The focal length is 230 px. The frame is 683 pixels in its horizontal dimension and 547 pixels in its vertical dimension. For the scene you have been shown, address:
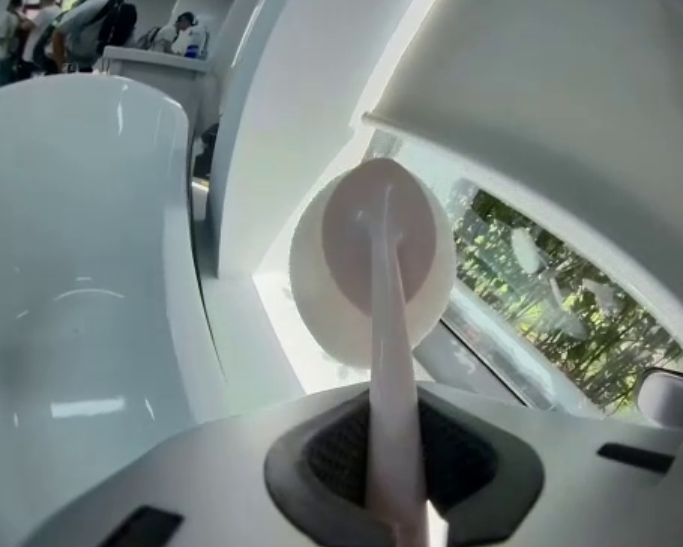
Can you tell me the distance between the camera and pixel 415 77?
23.3cm

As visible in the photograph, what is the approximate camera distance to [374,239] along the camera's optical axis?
4.73 inches

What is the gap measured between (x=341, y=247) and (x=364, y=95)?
29.4 centimetres

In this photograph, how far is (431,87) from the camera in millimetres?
216

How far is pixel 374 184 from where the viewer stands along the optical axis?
0.13 meters

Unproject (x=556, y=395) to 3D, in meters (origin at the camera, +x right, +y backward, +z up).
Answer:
(0.451, -0.319, -0.281)

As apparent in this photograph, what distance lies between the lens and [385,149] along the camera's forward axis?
65.8 centimetres

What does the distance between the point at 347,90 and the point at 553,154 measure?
0.28 metres

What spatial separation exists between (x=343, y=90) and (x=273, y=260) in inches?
11.75

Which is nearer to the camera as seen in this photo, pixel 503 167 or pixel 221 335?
pixel 503 167

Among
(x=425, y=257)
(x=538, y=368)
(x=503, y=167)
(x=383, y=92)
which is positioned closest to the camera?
(x=425, y=257)

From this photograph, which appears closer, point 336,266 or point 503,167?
point 336,266

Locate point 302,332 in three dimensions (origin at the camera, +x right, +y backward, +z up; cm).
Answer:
(-6.2, -35.5, -9.2)

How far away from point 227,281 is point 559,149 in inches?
18.70

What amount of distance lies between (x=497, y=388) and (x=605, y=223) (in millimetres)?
309

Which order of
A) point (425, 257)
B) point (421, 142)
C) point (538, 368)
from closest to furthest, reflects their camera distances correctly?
point (425, 257), point (421, 142), point (538, 368)

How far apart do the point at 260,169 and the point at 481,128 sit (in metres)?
0.28

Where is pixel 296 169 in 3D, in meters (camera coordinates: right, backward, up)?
(-0.071, -0.326, 0.154)

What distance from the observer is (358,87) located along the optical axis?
27.3cm

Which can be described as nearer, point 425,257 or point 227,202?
point 425,257

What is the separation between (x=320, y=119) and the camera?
0.945 feet

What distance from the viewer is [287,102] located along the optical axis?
0.835 ft

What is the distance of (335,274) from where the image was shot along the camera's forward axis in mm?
124
